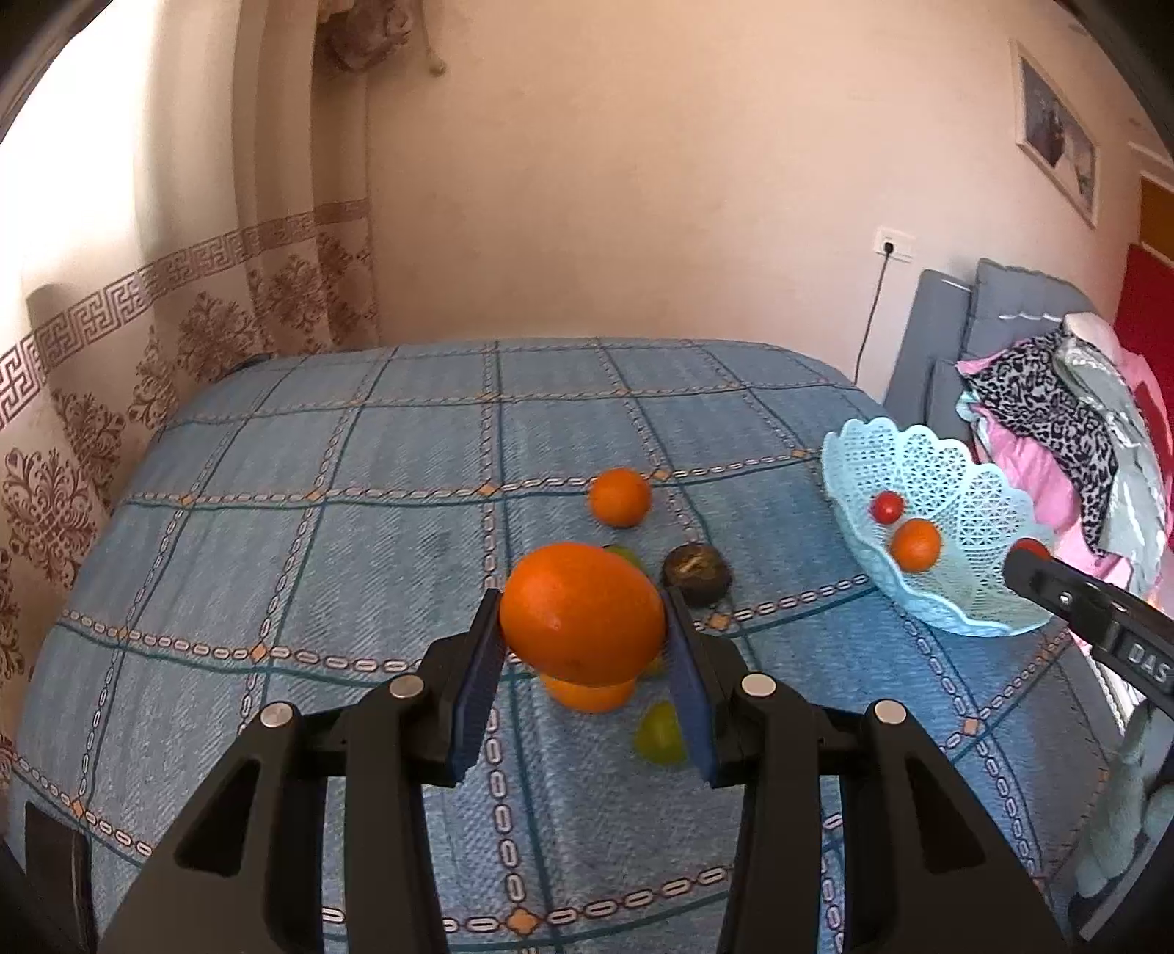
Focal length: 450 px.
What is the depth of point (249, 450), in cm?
31.2
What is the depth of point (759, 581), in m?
0.257
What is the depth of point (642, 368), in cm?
48.1
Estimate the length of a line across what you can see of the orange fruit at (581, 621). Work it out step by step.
Physical span ≈ 3.4 cm
Edges: (567, 681), (600, 547)
Apparent span = √((600 − 567)² + (681 − 547)²) = 138 px
